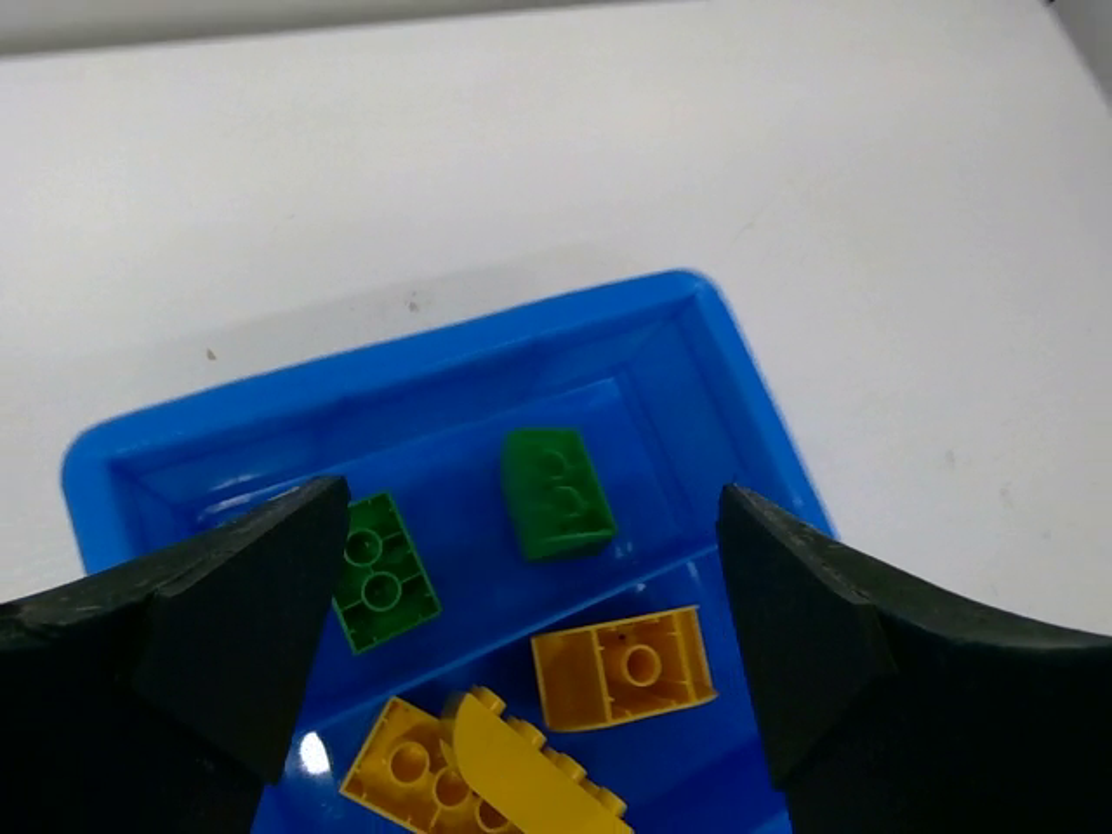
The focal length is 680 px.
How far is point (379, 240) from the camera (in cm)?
29.5
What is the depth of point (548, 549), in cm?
24.8
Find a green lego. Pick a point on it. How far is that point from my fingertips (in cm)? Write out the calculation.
Where the fingertips would meet: at (528, 499), depth ≈ 14.9 cm
Green lego: at (562, 516), depth ≈ 25.0 cm
Forward = object depth - fingertip depth = 25.0 - 14.9 = 10.1 cm
Right of the fingertips ≈ 0.8 cm
Down from the fingertips ≈ 1.7 cm
Total distance = sqrt(forward^2 + right^2 + down^2) = sqrt(10.1^2 + 0.8^2 + 1.7^2) = 10.3 cm
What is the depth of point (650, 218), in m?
0.34
